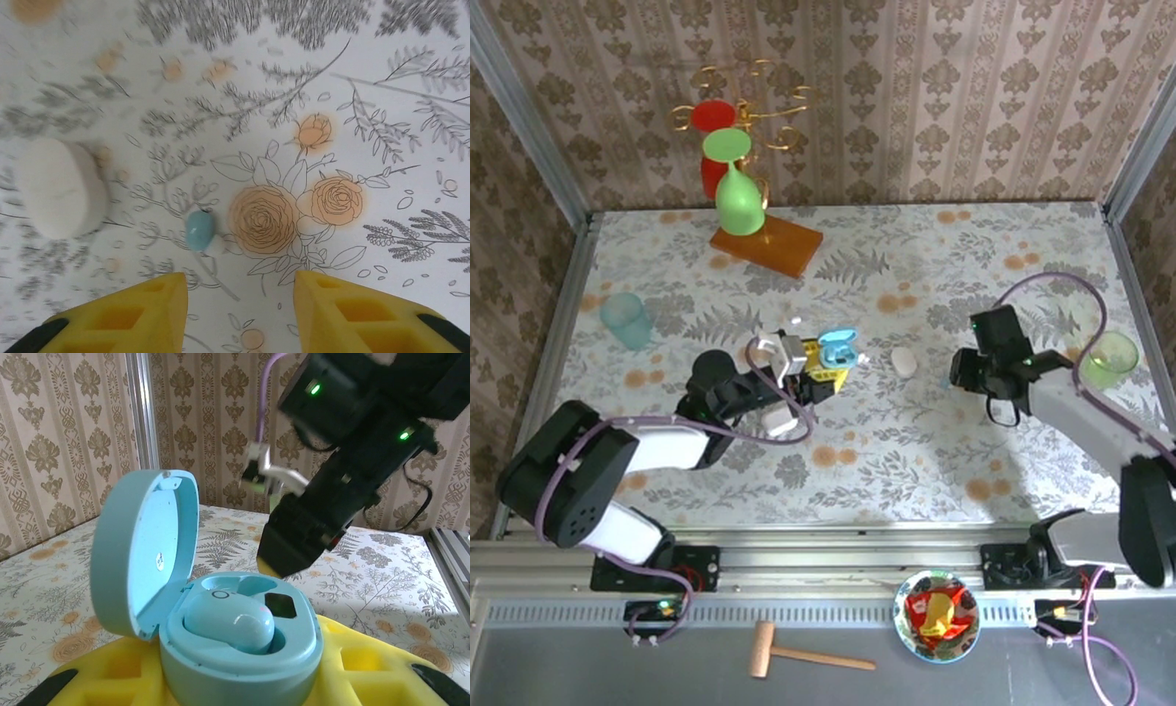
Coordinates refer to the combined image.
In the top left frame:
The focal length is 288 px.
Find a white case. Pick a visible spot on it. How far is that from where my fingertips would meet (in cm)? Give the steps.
Where the fingertips would meet: at (240, 285), depth ≈ 9.3 cm
White case: at (59, 187), depth ≈ 15.5 cm
Forward = object depth - fingertip depth = 15.5 - 9.3 = 6.2 cm
Right of the fingertips ≈ -9.8 cm
Down from the fingertips ≈ -2.9 cm
Straight-line distance = √(forward² + right² + down²) = √(6.2² + (-9.8)² + (-2.9)²) = 12.0 cm
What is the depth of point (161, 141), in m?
0.174
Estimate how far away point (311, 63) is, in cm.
16.1
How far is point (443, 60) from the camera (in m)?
0.149
